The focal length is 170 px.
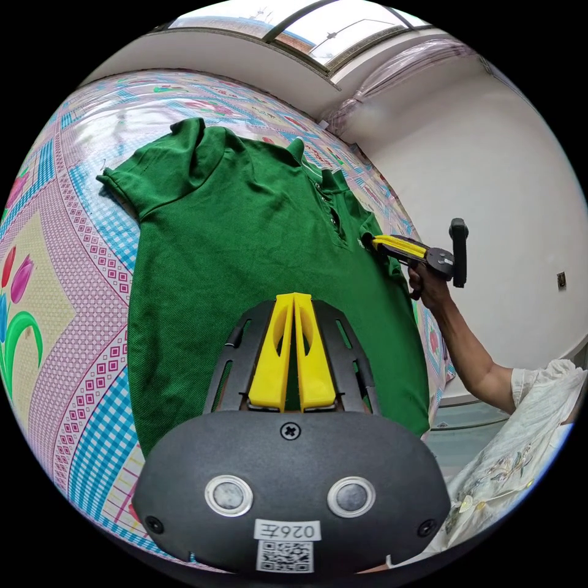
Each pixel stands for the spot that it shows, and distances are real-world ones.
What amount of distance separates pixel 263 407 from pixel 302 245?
8.33 inches

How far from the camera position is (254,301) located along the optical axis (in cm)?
16.4

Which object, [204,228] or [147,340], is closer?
[147,340]

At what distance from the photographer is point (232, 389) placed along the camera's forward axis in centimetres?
6.4

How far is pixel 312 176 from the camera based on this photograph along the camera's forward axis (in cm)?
34.2

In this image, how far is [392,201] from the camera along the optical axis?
1099 millimetres

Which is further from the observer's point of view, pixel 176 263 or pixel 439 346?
pixel 439 346

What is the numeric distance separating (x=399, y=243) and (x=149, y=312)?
39.8cm

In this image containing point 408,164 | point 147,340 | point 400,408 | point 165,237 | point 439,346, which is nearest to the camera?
point 147,340

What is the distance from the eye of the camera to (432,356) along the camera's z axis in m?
0.525

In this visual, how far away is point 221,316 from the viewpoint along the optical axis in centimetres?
13.8

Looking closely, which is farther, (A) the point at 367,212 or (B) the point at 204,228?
(A) the point at 367,212

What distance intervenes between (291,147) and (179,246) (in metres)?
0.354

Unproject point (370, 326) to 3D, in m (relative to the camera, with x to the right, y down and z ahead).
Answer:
(0.132, 0.046, 0.288)

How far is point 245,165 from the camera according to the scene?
0.215 meters

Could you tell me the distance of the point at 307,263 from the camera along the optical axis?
0.229m

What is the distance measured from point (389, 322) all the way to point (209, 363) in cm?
34.9

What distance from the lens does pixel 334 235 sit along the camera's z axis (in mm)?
303

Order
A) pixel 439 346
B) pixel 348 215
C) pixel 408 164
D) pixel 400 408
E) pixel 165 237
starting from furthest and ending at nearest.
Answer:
1. pixel 408 164
2. pixel 439 346
3. pixel 348 215
4. pixel 400 408
5. pixel 165 237

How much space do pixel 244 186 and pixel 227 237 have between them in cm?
10.0

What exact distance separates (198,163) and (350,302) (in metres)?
0.291

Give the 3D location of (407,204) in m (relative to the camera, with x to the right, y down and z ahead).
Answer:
(0.891, -0.763, 1.098)

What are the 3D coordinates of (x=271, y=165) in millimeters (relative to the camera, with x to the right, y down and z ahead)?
(-46, -248, 260)
